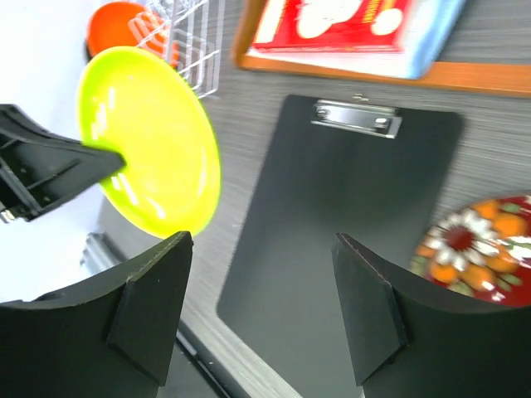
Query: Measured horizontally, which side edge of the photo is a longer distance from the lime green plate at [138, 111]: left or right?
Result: right
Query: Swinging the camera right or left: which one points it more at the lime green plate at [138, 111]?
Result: left
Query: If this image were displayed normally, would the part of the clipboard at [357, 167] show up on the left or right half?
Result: right
